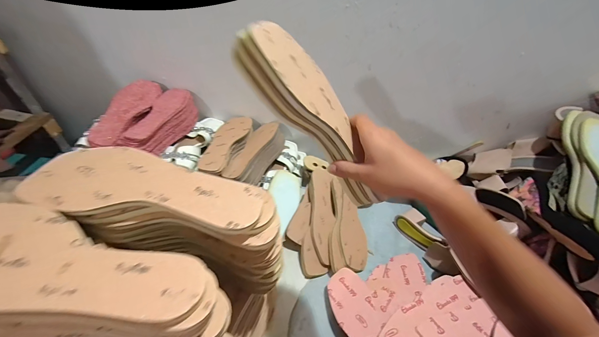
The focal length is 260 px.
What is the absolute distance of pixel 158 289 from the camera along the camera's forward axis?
0.19 m

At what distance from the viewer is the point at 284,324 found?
51.9 cm

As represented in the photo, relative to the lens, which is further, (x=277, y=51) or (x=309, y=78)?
(x=309, y=78)

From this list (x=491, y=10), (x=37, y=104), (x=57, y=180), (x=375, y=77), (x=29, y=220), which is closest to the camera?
(x=29, y=220)

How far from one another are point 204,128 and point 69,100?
578mm

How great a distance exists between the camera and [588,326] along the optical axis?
0.753ft

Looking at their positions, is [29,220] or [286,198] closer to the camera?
[29,220]

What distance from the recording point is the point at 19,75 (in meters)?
0.83

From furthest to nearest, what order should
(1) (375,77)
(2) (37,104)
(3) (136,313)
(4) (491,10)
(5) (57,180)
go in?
(2) (37,104)
(4) (491,10)
(1) (375,77)
(5) (57,180)
(3) (136,313)

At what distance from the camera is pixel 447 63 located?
2.063ft

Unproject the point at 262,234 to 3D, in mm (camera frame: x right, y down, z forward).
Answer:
(-36, 64, 250)

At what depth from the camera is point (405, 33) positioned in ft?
1.85

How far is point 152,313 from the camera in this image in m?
0.18

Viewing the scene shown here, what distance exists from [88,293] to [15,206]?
0.424 feet

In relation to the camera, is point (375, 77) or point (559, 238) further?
point (375, 77)

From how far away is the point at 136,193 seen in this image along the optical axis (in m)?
0.25

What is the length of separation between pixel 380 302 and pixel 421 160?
15.33 inches

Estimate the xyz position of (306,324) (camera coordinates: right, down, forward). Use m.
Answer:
(0.014, 0.324, 0.532)

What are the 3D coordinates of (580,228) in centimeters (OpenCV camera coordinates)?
(52.2, 11.2, 47.7)

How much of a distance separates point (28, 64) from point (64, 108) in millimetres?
160

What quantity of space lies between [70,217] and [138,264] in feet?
0.32

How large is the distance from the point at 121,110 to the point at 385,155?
728 mm

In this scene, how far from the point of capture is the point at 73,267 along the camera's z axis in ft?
0.65
